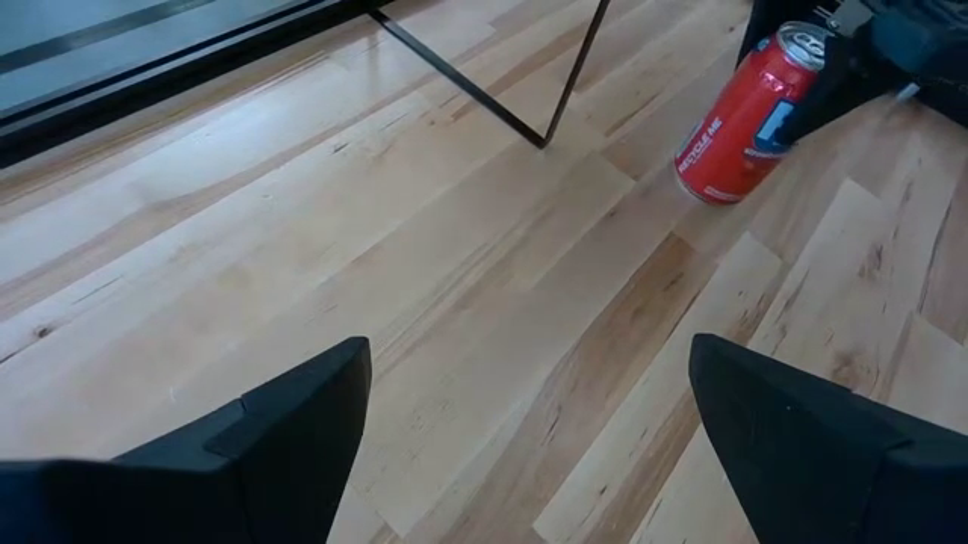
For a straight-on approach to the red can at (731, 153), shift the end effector 16.2 cm right and 2.0 cm up.
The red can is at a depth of 34.6 cm.
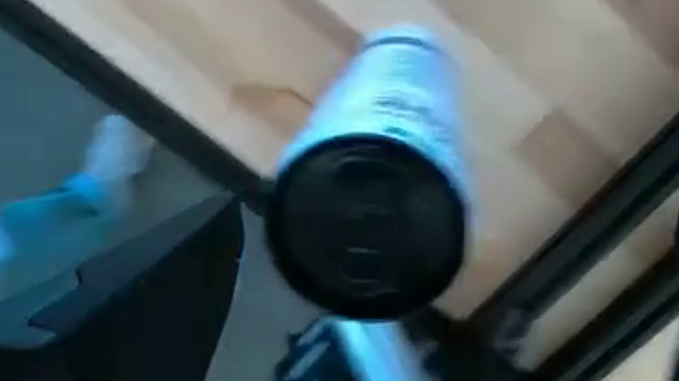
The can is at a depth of 15.2 cm.
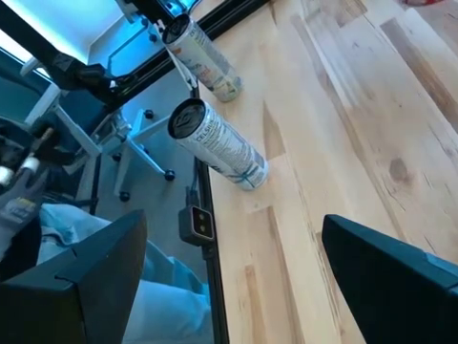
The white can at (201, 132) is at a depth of 34.6 cm.
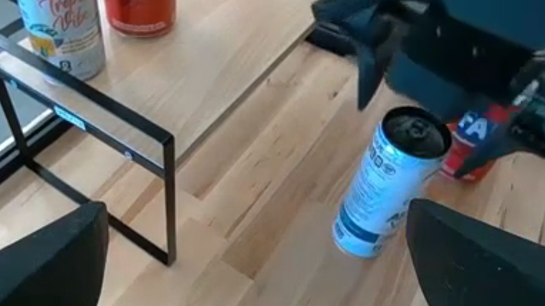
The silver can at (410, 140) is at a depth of 35.2 cm.
